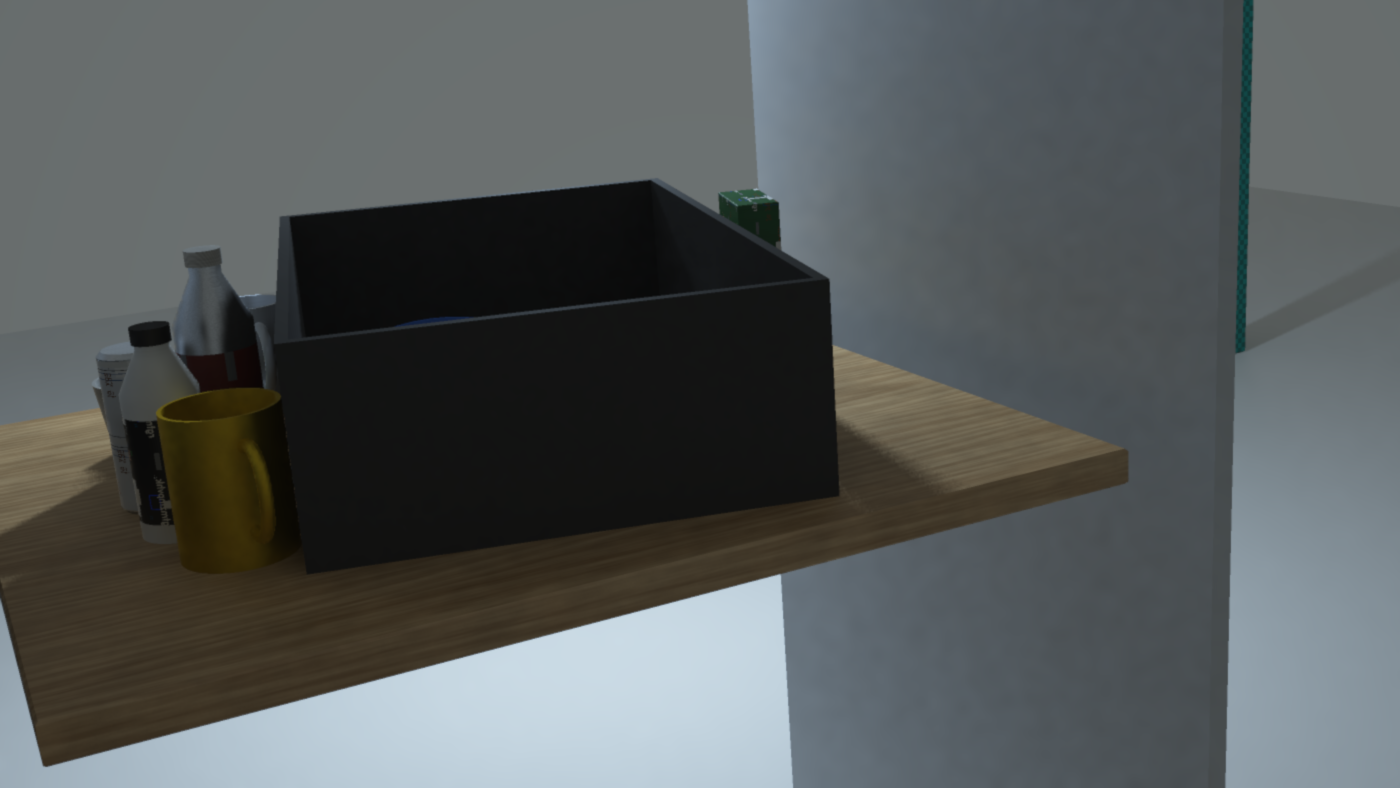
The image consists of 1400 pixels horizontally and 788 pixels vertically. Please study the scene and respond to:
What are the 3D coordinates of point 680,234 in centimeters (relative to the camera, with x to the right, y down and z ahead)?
(-2.0, -16.1, 164.0)

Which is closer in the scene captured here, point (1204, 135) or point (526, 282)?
point (1204, 135)

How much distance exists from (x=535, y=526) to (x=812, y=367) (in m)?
0.237

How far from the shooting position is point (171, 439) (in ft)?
3.790

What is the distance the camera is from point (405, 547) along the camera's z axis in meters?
1.173

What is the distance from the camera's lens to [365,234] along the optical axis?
1694mm

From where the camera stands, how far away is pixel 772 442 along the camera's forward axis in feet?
4.005

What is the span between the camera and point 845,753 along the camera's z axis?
2.022 m

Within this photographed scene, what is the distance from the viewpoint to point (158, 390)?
47.82 inches

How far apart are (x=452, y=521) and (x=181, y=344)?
1.017 feet

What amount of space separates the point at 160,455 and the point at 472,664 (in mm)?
1514

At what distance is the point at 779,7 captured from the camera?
183.5cm

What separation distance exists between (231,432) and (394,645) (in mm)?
214

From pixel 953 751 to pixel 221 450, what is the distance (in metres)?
0.958

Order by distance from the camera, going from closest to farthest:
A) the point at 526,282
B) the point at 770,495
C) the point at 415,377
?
the point at 415,377, the point at 770,495, the point at 526,282

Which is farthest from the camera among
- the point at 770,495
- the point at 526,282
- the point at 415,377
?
the point at 526,282

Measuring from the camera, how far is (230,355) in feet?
4.335

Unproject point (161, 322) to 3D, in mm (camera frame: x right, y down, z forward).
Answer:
(-409, -54, 1235)

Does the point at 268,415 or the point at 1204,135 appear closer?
the point at 268,415

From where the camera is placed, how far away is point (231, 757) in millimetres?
2425

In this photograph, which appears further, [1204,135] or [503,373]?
[1204,135]

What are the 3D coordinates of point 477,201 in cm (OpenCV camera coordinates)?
(-23.4, -20.3, 171.3)

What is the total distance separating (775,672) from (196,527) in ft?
5.021
